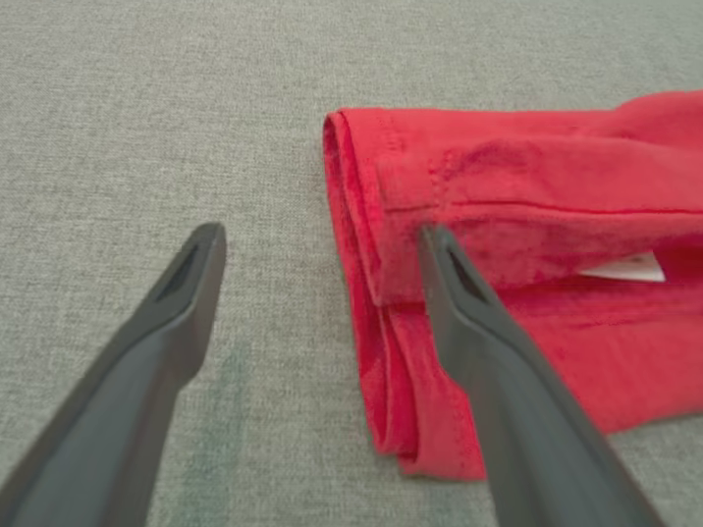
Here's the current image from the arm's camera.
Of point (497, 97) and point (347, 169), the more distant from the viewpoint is point (497, 97).
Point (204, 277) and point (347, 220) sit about 0.070 m from each other.
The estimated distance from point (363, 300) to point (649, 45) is 0.242 m.
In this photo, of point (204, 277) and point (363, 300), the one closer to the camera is point (204, 277).
